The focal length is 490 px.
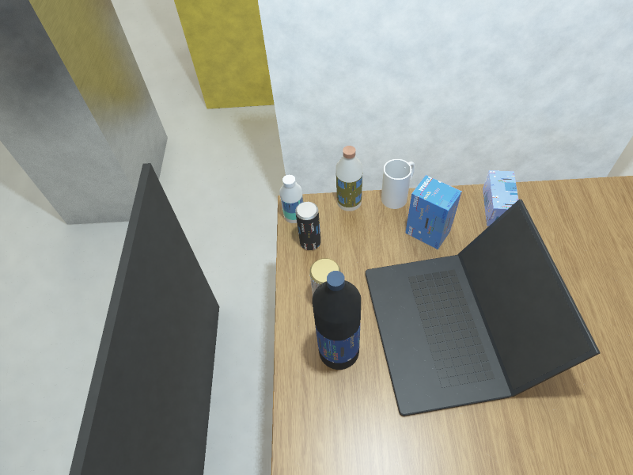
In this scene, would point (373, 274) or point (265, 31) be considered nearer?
point (373, 274)

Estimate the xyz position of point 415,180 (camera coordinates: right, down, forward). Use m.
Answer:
(0.356, -0.205, 1.762)

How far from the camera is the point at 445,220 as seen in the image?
3.622 feet

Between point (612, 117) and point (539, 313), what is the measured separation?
0.935 metres

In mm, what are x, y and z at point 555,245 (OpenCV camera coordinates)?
(578, 20, 1189)

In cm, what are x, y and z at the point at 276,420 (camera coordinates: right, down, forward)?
(-8.1, 36.9, 99.2)

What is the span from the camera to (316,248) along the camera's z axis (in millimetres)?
1215

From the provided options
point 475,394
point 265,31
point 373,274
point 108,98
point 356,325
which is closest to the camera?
point 356,325

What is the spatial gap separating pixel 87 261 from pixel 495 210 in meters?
1.624

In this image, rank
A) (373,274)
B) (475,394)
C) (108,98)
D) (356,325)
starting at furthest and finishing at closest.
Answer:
(108,98), (373,274), (475,394), (356,325)

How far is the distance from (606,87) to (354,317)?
1.140 m

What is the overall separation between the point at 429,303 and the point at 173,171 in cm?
156.9

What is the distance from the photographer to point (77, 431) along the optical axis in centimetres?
164.2

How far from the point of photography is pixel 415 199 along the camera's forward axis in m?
1.112

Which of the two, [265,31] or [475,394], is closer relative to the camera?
[475,394]

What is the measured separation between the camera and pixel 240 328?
1822 millimetres

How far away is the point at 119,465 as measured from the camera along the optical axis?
96.7 centimetres

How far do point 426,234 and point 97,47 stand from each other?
52.29 inches

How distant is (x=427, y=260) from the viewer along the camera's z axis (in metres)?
1.171

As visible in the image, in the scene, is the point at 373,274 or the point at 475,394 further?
the point at 373,274

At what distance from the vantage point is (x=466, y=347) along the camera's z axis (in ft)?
3.424

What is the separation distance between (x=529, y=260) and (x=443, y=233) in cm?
22.4

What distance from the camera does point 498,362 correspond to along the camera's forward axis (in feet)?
3.354
